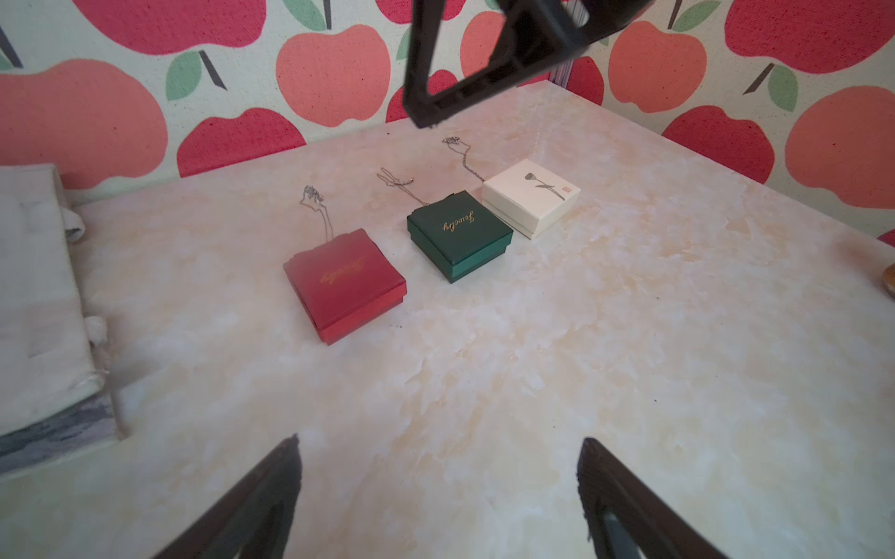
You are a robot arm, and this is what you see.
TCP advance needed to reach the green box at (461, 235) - 0.247 metres
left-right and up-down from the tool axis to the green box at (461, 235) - right 0.021 metres, then down 0.028 metres
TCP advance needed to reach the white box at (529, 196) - 0.313 metres
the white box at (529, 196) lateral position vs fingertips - right 0.106 metres
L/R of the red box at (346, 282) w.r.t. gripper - left
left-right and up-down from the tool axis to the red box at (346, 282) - left 0.086 metres, then down 0.048 metres
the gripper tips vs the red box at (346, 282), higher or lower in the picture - lower
